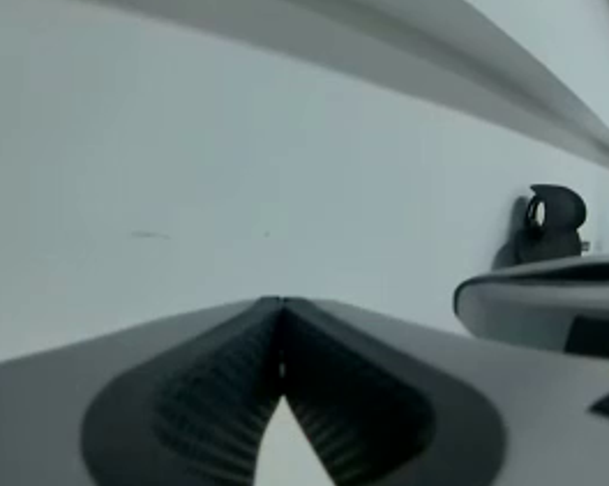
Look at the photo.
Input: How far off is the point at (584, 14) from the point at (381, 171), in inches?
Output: Approximately 59.1 inches.
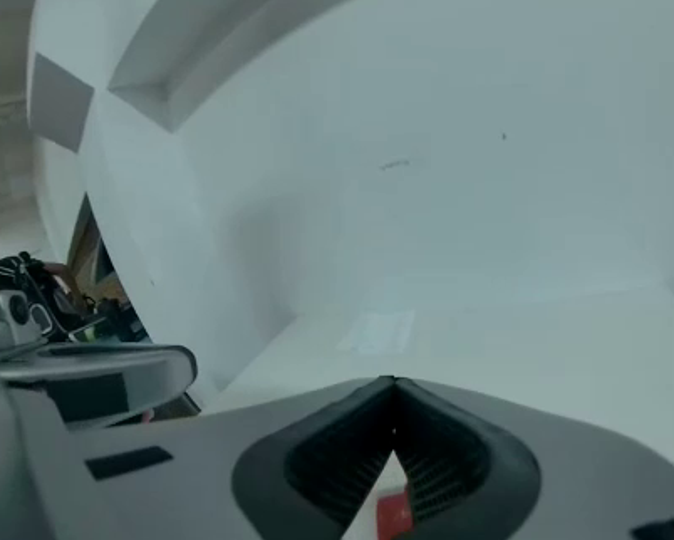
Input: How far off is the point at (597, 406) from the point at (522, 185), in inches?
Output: Approximately 11.7 inches.
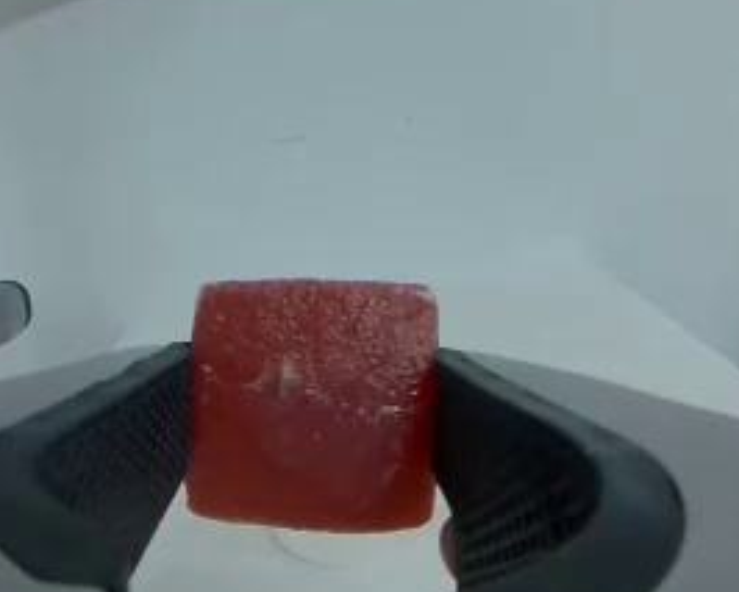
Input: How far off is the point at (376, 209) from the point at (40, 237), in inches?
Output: Approximately 22.4 inches.
